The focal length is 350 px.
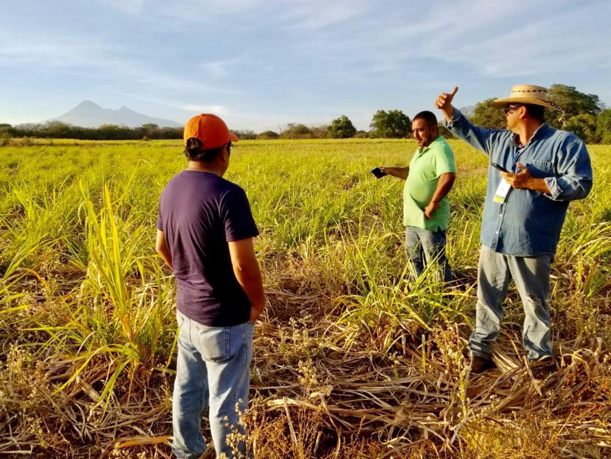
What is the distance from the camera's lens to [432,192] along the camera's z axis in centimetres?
273

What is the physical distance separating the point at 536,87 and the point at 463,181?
5.52m

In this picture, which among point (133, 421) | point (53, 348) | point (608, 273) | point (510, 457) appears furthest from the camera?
point (608, 273)

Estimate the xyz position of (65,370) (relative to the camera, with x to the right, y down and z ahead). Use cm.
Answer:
(-144, 84, 211)

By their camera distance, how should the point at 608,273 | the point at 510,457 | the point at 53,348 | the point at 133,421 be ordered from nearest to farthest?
the point at 510,457
the point at 133,421
the point at 53,348
the point at 608,273

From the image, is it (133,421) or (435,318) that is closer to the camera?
(133,421)

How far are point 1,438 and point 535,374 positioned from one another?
285 centimetres

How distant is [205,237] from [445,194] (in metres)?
1.99

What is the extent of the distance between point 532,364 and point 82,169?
388 inches

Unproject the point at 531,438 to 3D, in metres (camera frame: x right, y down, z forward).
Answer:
(0.86, 0.80, 1.35)

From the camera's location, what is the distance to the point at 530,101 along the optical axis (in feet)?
6.19

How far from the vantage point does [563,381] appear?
1955 millimetres

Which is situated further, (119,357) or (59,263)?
(59,263)

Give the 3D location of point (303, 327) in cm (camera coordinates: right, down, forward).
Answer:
(-2, 73, 264)

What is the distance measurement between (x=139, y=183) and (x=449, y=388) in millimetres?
5567

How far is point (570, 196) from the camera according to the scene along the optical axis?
5.72 feet

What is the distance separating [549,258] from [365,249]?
1.43 m

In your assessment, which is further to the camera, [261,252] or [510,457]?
[261,252]

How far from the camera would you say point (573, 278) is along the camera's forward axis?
2818 millimetres

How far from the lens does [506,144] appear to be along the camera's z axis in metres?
2.10

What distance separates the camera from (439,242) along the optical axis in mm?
2738

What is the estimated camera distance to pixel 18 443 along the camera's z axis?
5.45 feet

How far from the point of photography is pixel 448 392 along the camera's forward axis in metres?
1.98
